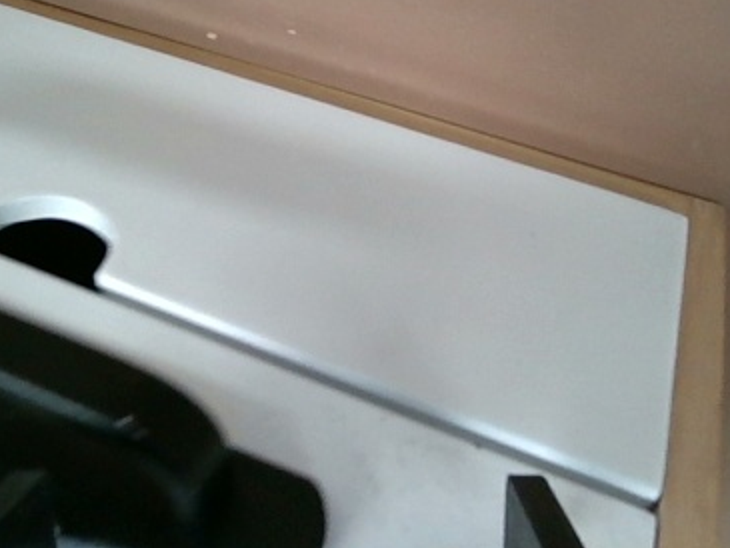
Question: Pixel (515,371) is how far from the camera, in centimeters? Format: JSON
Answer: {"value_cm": 18.5}

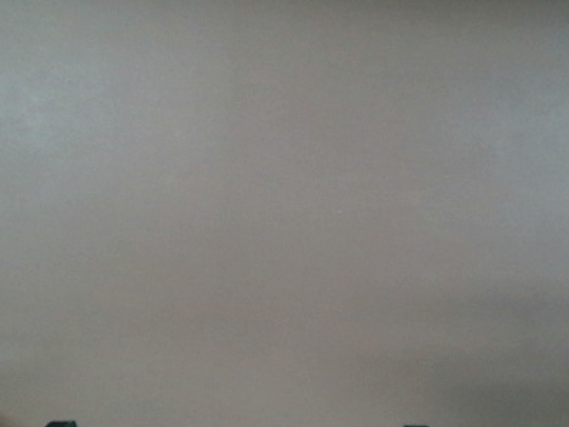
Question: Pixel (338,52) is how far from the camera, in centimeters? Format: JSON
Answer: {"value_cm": 57.1}

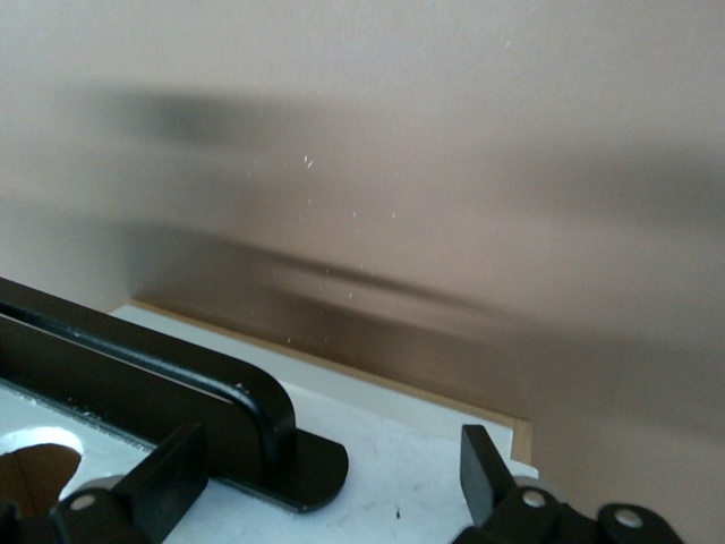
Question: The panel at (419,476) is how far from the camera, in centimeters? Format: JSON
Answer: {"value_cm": 16.6}

